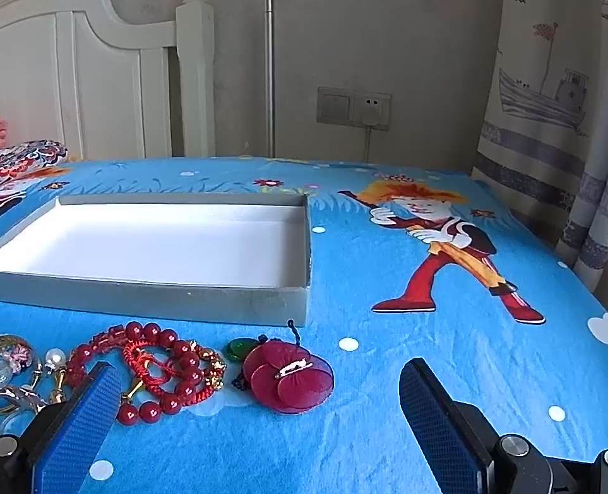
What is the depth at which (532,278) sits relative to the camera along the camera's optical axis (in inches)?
13.13

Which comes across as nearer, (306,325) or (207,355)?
(207,355)

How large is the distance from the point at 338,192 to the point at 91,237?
306 mm

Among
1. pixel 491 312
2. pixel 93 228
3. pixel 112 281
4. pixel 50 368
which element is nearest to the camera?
pixel 50 368

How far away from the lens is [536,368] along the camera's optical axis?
22.6 cm

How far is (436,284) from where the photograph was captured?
31.6 centimetres

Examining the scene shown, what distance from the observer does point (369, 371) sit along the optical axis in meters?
0.23

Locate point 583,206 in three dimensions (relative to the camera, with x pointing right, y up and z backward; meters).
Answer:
(0.328, 0.050, -0.368)

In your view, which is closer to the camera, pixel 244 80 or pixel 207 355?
pixel 207 355

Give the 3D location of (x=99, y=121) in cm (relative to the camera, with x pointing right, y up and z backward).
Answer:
(-57.9, 37.2, -97.3)

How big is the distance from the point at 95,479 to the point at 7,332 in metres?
0.15

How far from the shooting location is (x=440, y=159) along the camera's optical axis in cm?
88.8

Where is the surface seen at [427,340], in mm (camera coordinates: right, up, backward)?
(86, -63, -253)

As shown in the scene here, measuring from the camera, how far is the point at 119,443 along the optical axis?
164 mm

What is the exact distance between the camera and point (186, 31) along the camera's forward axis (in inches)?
31.54

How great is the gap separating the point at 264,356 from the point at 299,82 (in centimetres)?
81.6

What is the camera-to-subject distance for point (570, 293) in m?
0.31

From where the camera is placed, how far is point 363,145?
3.003 ft

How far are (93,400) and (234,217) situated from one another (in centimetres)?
32.2

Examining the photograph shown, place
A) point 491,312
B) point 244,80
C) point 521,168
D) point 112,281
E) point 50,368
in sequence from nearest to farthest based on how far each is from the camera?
point 50,368 → point 112,281 → point 491,312 → point 521,168 → point 244,80

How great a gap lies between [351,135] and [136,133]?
1.883 feet

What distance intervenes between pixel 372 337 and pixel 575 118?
1.696 feet

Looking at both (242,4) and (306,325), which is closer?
(306,325)
